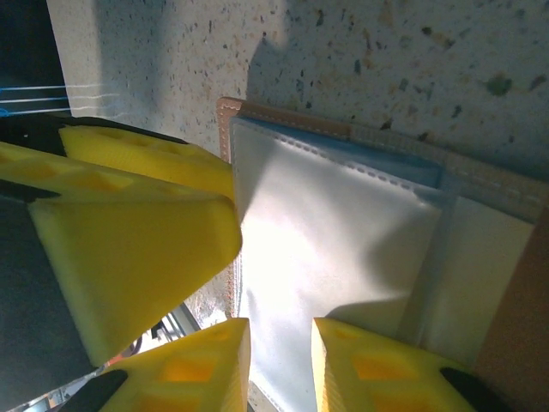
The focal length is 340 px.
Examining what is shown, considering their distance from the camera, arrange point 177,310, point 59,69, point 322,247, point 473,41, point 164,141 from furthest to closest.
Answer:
point 59,69 > point 177,310 > point 164,141 > point 322,247 > point 473,41

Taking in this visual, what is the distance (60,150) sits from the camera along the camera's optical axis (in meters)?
0.10

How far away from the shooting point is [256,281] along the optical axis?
0.13 m

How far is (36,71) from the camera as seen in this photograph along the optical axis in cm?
51.6

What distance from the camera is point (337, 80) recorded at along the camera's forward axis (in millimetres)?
83

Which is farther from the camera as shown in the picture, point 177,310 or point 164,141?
point 177,310

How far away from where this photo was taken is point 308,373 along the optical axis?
0.382 ft

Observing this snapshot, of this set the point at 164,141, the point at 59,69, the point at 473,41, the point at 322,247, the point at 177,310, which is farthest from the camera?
the point at 59,69

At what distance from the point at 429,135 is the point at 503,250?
0.03 meters

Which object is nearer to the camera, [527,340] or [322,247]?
[527,340]

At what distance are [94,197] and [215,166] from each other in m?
0.04

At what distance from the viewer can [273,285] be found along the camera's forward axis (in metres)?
0.12

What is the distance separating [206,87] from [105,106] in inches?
8.33

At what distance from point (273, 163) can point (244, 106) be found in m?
0.03

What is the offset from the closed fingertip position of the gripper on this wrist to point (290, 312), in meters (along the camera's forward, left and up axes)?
(0.021, -0.004, 0.000)

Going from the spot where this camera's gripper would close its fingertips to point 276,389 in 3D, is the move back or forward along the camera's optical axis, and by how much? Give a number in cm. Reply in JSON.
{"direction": "forward", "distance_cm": 4.5}

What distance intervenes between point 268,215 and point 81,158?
0.06 metres

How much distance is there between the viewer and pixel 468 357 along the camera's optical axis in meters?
0.07

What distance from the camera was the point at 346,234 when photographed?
0.274ft

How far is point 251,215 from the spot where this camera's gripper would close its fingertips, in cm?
4.2

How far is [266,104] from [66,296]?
7.8 cm

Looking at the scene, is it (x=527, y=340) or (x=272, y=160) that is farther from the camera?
(x=272, y=160)

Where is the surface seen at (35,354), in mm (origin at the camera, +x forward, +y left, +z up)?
(64, 46, -28)

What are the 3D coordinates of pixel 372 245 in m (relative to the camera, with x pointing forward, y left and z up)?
(0.078, -0.022, -0.008)

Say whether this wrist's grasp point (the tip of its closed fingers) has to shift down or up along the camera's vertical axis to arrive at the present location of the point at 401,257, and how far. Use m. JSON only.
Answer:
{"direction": "up", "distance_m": 0.024}

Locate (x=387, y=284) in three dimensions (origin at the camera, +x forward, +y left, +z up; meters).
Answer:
(0.077, -0.026, -0.017)

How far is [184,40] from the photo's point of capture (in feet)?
0.47
